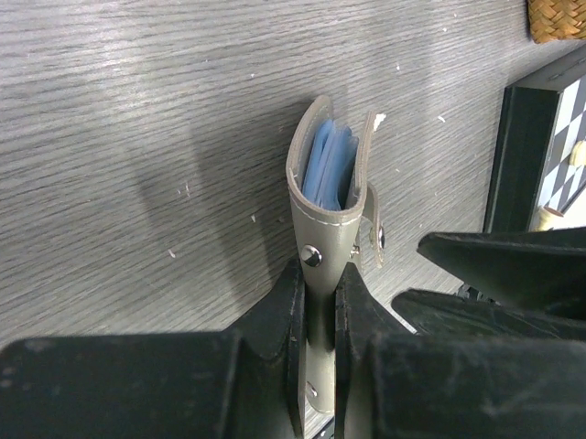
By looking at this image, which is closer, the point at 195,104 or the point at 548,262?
the point at 195,104

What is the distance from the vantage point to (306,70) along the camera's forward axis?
15.3cm

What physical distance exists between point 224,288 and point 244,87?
7.7 cm

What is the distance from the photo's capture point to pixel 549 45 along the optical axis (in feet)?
1.046

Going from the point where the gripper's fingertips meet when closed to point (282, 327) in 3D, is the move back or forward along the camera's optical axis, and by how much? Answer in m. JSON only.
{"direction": "back", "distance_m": 0.065}

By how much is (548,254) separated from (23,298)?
18.4 cm

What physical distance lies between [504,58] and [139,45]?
0.255 metres

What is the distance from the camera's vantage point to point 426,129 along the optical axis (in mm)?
227

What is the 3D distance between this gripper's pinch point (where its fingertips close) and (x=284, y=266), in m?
0.034

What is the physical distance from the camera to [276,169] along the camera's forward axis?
15.9 cm

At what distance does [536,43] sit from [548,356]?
333mm

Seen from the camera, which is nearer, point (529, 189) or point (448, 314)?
point (448, 314)

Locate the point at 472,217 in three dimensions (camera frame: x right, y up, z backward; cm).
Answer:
(15.2, 0.2, -32.2)

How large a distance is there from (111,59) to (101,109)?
13 millimetres

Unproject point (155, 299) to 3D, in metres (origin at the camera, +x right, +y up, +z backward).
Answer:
(-0.047, -0.028, -0.141)

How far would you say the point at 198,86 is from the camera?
126 millimetres

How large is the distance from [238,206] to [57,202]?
0.060 meters

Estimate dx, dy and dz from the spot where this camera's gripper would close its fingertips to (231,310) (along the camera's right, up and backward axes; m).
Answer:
(-0.035, -0.019, -0.018)

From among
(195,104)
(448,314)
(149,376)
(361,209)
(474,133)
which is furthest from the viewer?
(474,133)

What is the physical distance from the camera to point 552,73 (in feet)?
0.991

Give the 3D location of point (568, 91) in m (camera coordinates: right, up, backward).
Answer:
(0.203, 0.094, -0.274)

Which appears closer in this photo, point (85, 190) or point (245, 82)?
point (85, 190)

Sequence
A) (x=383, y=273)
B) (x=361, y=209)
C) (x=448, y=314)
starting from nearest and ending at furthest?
1. (x=361, y=209)
2. (x=448, y=314)
3. (x=383, y=273)

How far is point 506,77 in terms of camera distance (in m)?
0.280

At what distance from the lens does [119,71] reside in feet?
0.360

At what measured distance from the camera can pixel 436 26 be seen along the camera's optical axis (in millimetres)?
201

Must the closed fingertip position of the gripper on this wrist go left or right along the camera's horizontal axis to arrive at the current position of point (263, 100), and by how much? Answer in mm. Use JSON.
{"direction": "left", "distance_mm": 20}
